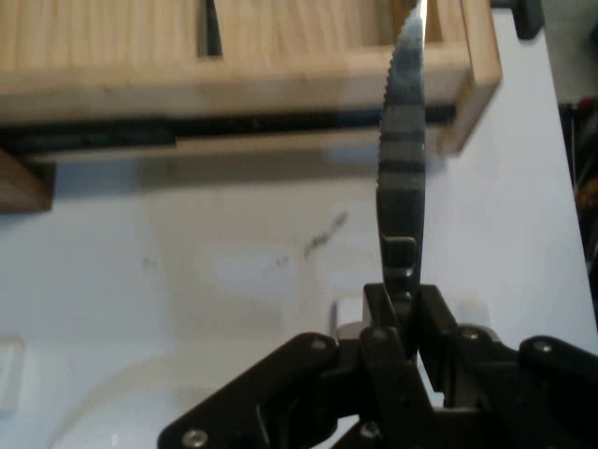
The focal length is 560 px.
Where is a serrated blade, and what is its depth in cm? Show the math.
Pixel: (402, 164)
Edges: (380, 151), (425, 151)
Apparent size = 425 - 380 = 45 px
Real size ≈ 1.3 cm
Depth = focal length * real size / apparent size = 560 * 1.3 / 45 = 16.2 cm
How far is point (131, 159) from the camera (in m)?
0.417
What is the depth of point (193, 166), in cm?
41.4
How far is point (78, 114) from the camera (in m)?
0.363
